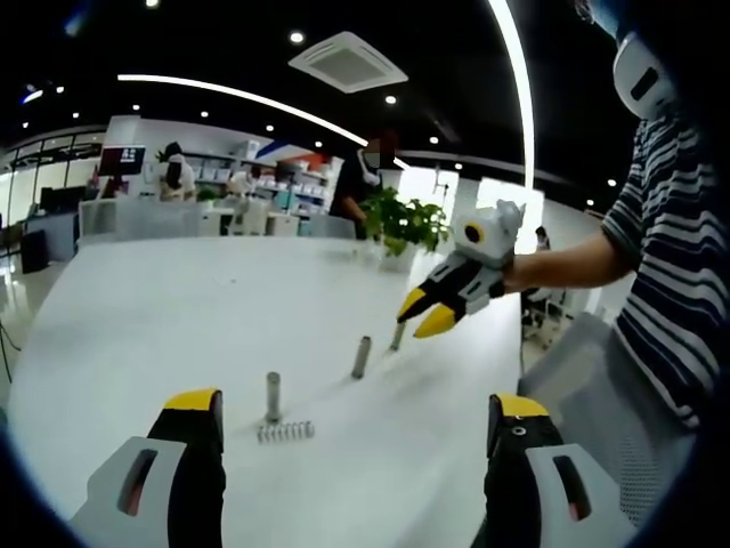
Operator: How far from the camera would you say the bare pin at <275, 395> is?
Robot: About 182 mm from the camera.
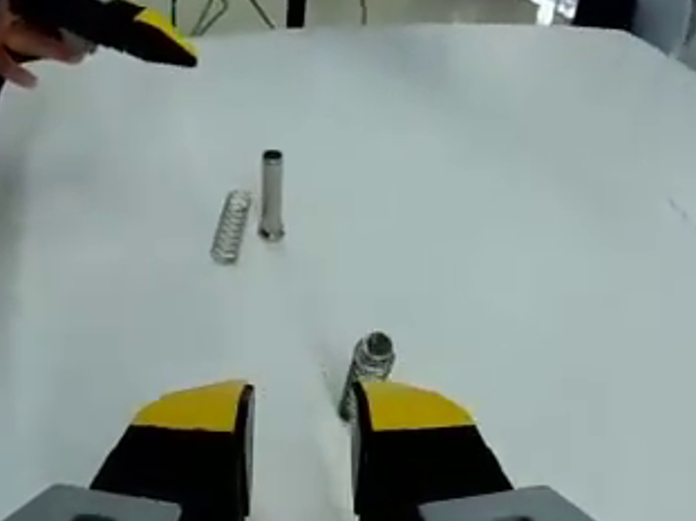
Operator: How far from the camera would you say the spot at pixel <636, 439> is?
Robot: About 207 mm from the camera.
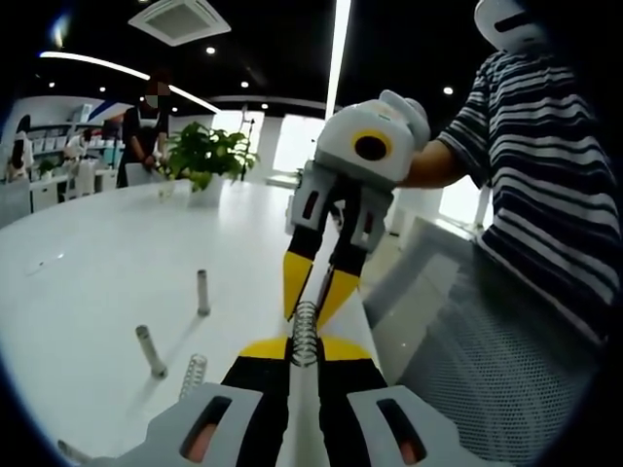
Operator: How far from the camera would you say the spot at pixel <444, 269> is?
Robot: About 230 mm from the camera.
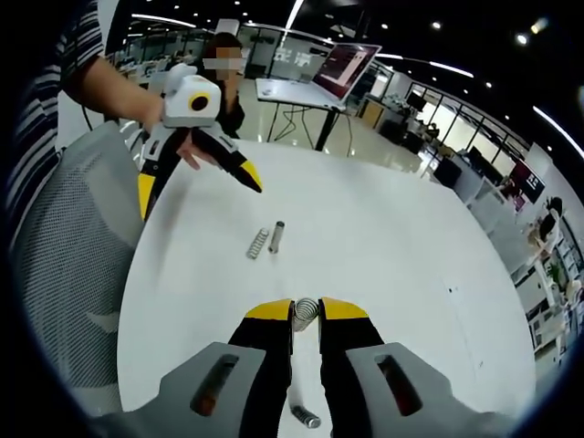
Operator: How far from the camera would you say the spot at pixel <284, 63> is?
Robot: About 3914 mm from the camera.
